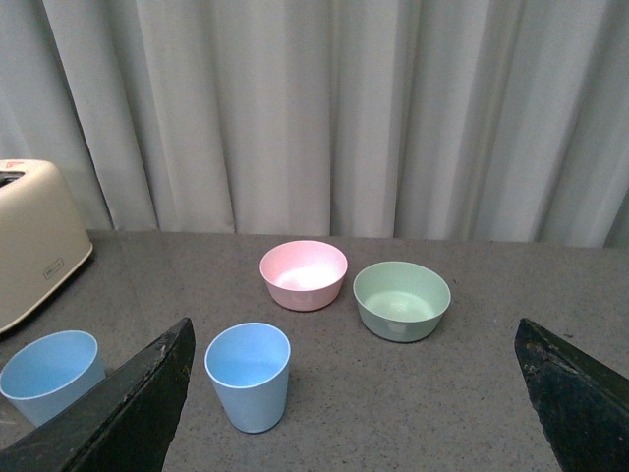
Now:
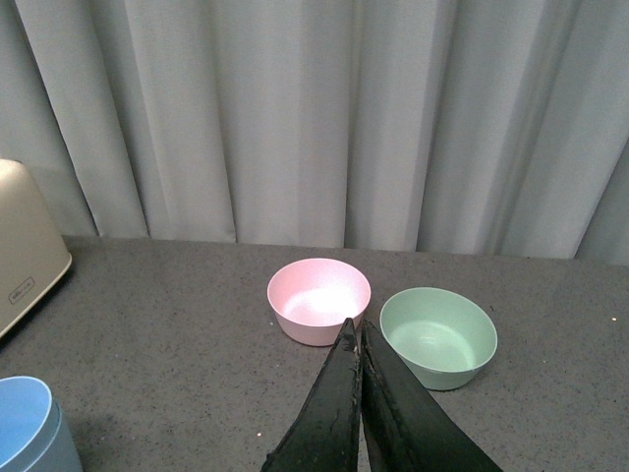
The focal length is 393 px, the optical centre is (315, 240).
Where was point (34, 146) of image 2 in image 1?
[62, 149]
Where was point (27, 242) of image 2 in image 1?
[57, 228]
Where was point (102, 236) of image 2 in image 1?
[117, 229]
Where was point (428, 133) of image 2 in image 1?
[397, 132]
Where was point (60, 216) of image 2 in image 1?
[81, 212]
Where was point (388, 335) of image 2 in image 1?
[362, 300]
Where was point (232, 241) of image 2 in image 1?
[231, 232]
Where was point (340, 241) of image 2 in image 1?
[326, 230]
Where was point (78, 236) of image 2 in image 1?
[96, 230]
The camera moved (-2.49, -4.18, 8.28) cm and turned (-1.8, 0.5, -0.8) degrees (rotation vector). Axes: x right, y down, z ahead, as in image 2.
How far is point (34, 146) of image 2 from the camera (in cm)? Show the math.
Match in image 1: (62, 149)
Lens distortion: small
Without the rotation = (62, 149) rotated by (1.8, -0.5, 0.8) degrees = (56, 132)
Parallax in x = 56 - 34 = 22 px
Pixels from centre = 56 - 315 = -259 px
Depth = (focal length · move right - pixels from centre · move ahead) / parallax = (393 · (-2.49) - (-259) · 8.28) / 22 = (-978.57 - (-2144.52)) / 22 = 1165.95 / 22 = 53.0 cm
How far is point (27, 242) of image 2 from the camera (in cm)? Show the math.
Match in image 1: (57, 228)
Lens distortion: small
Without the rotation = (57, 228) rotated by (1.8, -0.5, 0.8) degrees = (52, 212)
Parallax in y = 212 - 242 = -30 px
Pixels from centre = 212 - 240 = -28 px
Depth = (focal length · move down - pixels from centre · move ahead) / parallax = (393 · (-4.18) - (-28) · 8.28) / (-30) = (-1642.74 - (-231.84)) / (-30) = -1410.9 / (-30) = 47.0 cm
